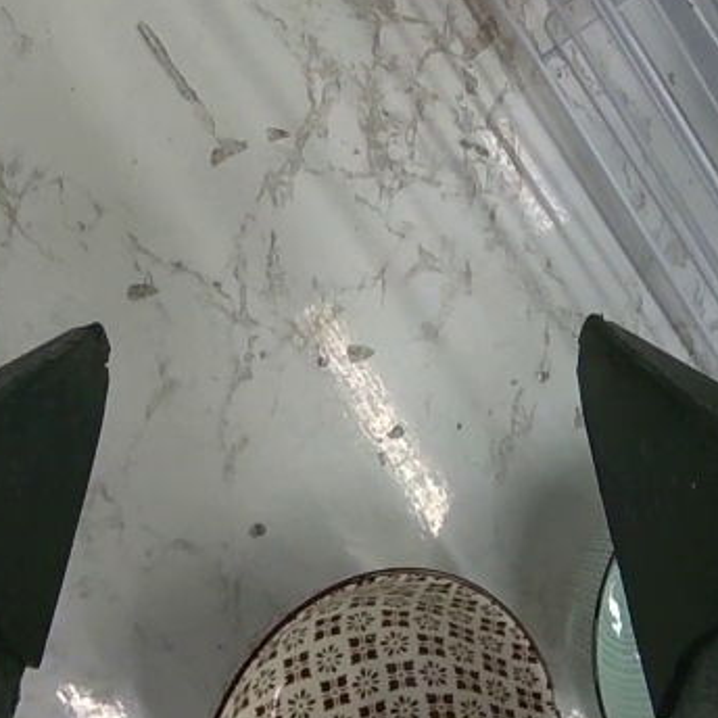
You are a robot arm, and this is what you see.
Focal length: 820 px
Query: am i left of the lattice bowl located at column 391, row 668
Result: Yes.
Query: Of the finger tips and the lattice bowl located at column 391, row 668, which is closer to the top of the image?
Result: The finger tips.
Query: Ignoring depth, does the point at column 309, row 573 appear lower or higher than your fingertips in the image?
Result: Lower.
